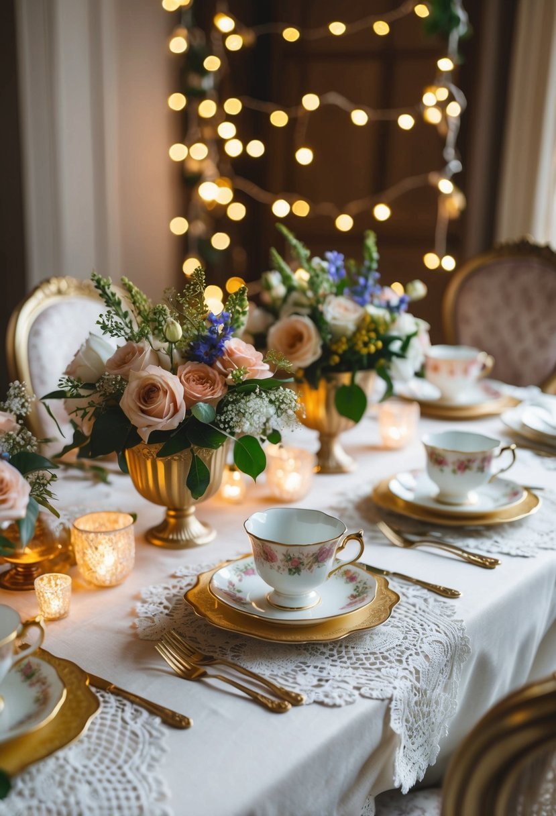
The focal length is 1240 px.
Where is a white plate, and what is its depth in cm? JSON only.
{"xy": [256, 592], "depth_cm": 124.0}
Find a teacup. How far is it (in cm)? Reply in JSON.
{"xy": [298, 552], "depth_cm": 117.1}
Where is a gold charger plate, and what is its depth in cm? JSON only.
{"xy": [283, 629], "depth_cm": 117.6}
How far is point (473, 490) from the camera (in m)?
1.53
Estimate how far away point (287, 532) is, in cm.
124.6
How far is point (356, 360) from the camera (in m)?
1.60
